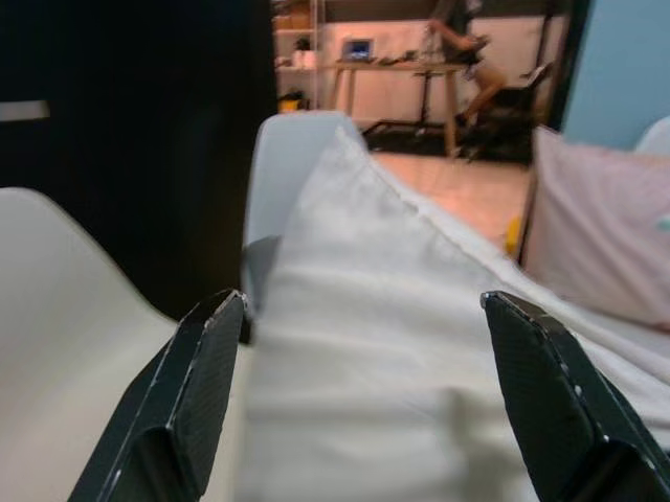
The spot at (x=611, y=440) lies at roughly 66 millimeters from the camera.
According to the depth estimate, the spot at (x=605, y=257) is 814 millimeters from the camera.
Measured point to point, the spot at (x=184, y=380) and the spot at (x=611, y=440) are 69 millimeters apart.
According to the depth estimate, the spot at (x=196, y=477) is 74 millimeters from the camera.
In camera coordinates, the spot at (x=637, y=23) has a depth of 843 millimeters.
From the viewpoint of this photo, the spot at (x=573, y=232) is 839 millimeters away.
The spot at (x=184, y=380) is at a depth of 75 millimeters.
